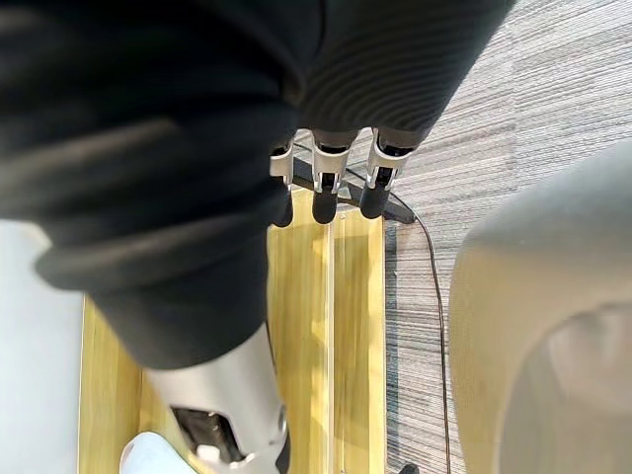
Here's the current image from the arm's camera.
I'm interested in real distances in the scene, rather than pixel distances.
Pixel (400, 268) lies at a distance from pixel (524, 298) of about 18.5 in.
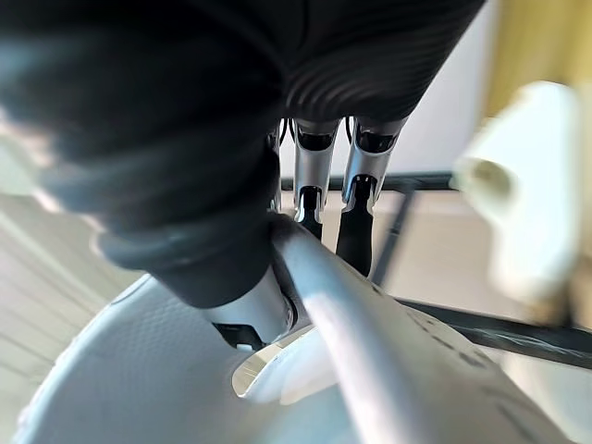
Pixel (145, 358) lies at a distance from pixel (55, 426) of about 1.1 in.
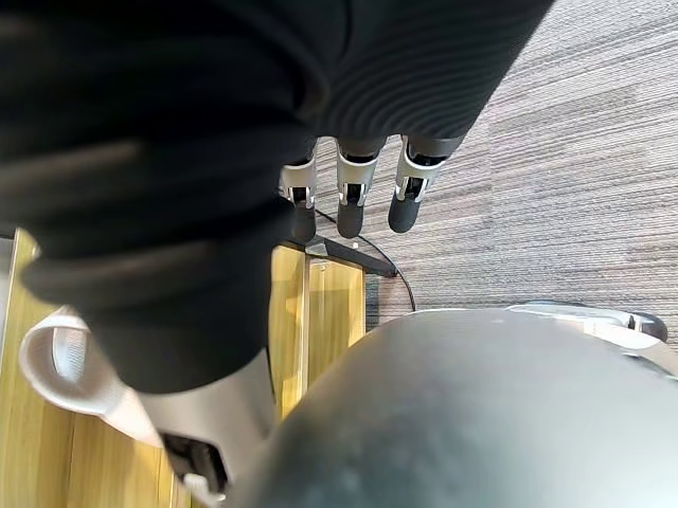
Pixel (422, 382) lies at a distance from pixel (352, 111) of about 2.5 in.
